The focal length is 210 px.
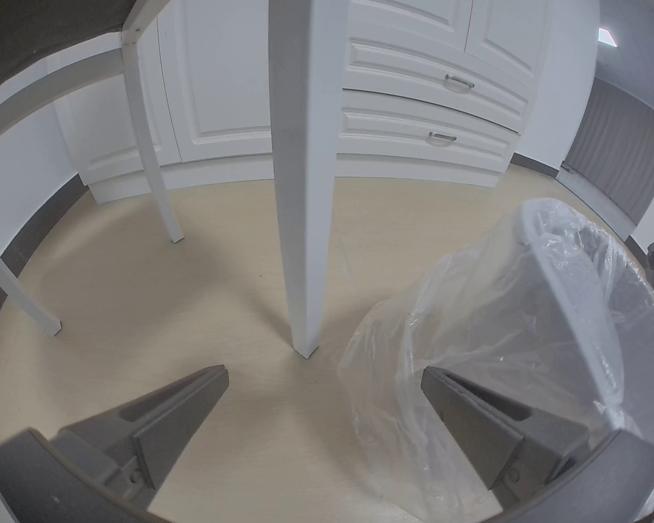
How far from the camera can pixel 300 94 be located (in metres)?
0.074

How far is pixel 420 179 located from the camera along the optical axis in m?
0.716

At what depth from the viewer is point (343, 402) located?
23.2 centimetres

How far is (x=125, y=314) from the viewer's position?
274mm

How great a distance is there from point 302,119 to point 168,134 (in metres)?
0.625

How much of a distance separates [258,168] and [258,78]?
0.828ft

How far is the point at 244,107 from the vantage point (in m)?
0.455

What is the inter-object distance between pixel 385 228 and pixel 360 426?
15.64 inches

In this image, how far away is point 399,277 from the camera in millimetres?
384

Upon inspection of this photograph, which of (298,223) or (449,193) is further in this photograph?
(449,193)

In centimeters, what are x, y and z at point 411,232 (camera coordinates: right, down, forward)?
(19.8, -6.9, 48.6)

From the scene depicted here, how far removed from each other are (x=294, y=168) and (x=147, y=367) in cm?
33.2

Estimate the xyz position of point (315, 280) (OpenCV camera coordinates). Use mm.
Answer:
(-8, 14, 161)

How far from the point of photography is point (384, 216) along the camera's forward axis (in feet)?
1.725

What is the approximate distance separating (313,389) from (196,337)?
0.181 metres

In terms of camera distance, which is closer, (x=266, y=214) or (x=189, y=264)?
(x=189, y=264)

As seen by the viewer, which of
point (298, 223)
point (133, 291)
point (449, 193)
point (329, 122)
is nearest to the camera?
point (329, 122)

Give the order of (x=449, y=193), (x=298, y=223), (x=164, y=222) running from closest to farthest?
1. (x=298, y=223)
2. (x=164, y=222)
3. (x=449, y=193)

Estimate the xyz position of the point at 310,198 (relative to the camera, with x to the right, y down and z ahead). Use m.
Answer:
(-0.009, -0.033, 0.108)

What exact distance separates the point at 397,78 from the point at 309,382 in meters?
0.702

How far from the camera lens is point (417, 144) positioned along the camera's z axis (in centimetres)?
60.7

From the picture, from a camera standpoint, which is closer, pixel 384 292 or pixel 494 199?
pixel 384 292

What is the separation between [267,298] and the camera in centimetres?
33.1
